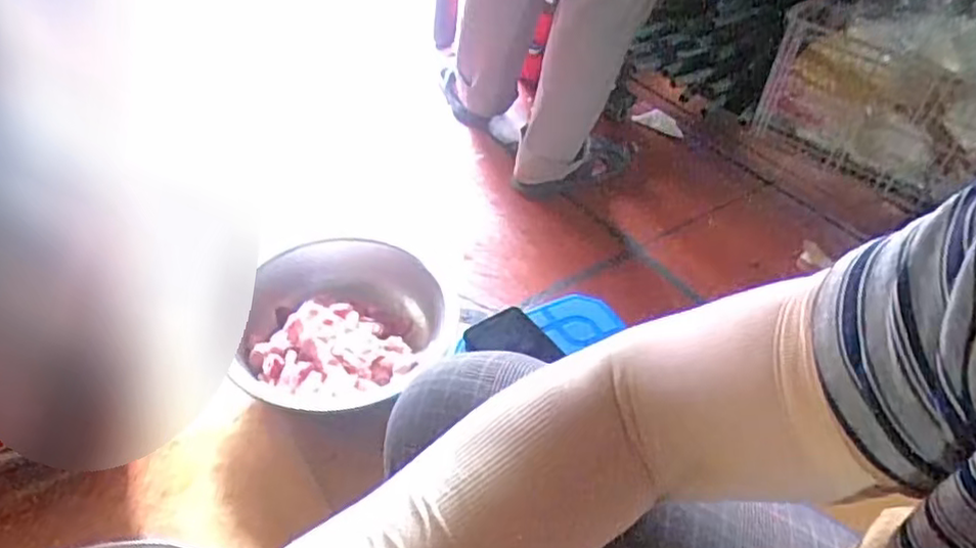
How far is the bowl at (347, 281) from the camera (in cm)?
102.1
